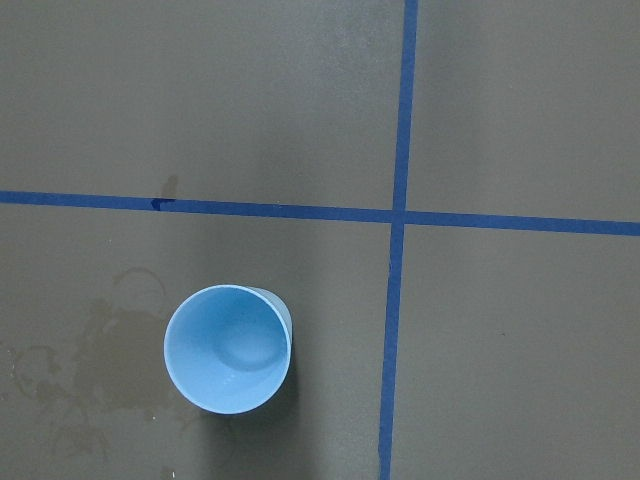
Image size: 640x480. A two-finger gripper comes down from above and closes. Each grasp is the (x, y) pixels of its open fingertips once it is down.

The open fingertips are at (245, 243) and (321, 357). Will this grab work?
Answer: No

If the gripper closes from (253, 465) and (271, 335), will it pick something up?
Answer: No

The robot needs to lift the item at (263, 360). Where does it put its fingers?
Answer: [[194, 287], [282, 391]]

